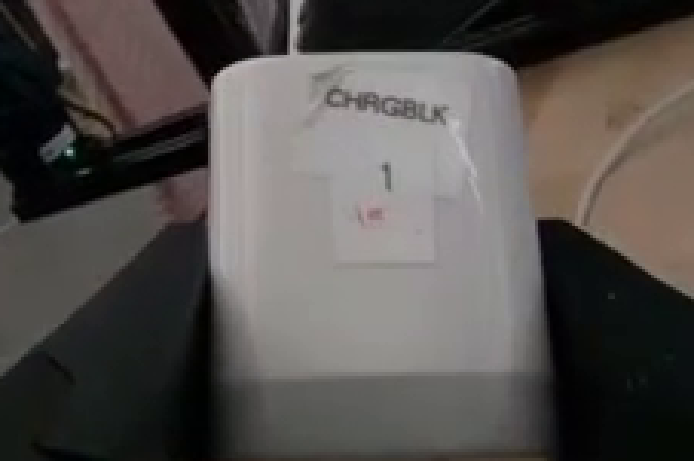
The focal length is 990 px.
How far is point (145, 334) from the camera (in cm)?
7.7
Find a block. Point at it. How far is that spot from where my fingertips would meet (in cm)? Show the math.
Where the fingertips would meet: pixel (367, 264), depth ≈ 10.9 cm
Block: pixel (371, 261), depth ≈ 9.0 cm
Ahead = object depth - fingertip depth = 9.0 - 10.9 = -1.9 cm
Right of the fingertips ≈ -0.1 cm
Down from the fingertips ≈ -0.4 cm
Straight-line distance = √(ahead² + right² + down²) = √((-1.9)² + (-0.1)² + (-0.4)²) = 1.9 cm
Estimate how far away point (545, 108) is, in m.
0.451
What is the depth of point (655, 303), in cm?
8.3
